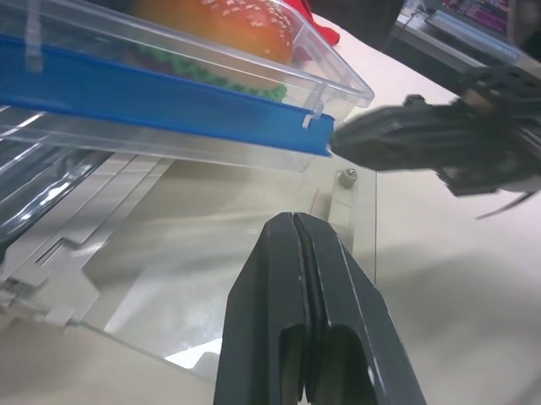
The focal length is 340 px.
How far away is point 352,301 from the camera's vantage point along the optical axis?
62 mm

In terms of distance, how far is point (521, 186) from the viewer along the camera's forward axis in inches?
6.64

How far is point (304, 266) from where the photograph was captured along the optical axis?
0.226ft

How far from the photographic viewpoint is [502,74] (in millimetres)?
169

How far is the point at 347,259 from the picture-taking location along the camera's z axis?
0.072m

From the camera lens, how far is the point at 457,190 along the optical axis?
0.571ft

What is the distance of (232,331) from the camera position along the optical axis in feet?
0.201

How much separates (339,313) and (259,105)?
0.121m

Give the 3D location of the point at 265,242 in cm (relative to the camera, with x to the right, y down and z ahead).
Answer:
(-0.1, 0.9, 7.4)

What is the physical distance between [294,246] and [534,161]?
15.1 cm

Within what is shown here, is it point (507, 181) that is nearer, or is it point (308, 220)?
point (308, 220)

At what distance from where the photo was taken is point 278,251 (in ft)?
0.232

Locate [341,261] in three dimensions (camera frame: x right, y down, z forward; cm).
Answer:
(1.5, 1.2, 7.1)

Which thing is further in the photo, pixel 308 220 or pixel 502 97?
pixel 502 97

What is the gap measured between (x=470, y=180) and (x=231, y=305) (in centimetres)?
15.6

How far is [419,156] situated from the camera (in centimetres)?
16.8

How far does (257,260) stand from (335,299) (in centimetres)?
1.9

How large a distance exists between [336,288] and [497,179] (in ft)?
0.479

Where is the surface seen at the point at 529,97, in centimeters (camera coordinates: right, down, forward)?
(11.9, -4.9, 15.1)

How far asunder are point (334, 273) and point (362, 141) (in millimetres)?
116
